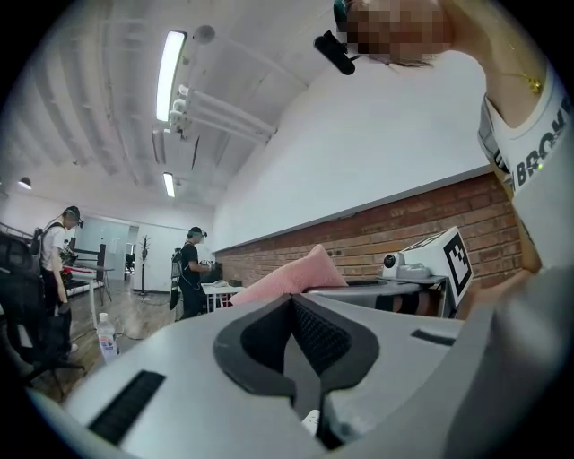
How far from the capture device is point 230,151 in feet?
7.846

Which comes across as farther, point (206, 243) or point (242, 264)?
point (206, 243)

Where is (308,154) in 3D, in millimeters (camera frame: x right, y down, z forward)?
(171, -615, 1055)

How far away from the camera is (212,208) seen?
15.252ft

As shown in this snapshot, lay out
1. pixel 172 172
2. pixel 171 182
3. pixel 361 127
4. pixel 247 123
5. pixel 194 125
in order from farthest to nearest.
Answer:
pixel 171 182
pixel 172 172
pixel 194 125
pixel 247 123
pixel 361 127

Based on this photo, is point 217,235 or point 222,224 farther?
point 217,235

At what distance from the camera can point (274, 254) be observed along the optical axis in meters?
1.472

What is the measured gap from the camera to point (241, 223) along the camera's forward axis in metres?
2.078

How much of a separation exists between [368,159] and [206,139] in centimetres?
269.3

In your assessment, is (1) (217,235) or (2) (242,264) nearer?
(2) (242,264)

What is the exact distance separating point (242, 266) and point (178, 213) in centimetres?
361.2

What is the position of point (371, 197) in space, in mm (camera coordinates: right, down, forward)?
(428, -152, 619)

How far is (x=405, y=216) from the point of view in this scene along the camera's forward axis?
576 mm

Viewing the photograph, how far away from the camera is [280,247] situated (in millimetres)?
1410

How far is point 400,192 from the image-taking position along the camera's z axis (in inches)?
20.17

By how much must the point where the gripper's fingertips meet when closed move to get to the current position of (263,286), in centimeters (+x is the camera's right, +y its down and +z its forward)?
(-3.0, 0.0, 0.6)

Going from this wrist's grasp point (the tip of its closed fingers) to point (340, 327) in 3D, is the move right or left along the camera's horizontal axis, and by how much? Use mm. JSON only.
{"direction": "right", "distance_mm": 18}

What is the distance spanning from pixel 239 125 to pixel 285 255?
1735mm

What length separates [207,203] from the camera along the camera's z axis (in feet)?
14.961

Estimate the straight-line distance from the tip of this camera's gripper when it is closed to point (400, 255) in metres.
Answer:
0.137

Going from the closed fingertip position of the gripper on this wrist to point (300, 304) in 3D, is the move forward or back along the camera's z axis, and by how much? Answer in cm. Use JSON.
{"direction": "back", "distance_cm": 1.9}

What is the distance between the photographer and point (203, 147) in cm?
219.2

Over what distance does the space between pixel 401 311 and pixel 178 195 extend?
17.864 feet

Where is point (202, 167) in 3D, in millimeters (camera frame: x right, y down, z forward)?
(-2013, -1422, 2727)

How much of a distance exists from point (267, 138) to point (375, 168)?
1688 mm

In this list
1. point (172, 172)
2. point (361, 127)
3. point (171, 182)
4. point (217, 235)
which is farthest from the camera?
point (217, 235)

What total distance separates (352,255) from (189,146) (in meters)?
2.700
